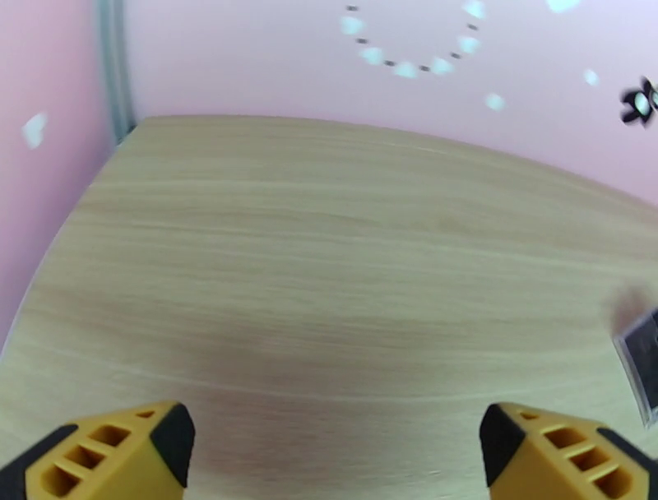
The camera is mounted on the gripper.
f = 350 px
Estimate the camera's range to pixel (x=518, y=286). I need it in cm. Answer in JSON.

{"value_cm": 26.6}

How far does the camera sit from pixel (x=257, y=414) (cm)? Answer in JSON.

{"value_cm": 17.9}

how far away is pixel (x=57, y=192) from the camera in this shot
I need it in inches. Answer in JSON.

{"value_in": 10.9}

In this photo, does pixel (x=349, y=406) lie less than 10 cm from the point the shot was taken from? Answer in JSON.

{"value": false}

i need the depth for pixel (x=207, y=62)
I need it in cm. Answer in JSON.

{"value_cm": 35.5}

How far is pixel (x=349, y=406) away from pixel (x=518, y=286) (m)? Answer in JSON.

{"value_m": 0.181}

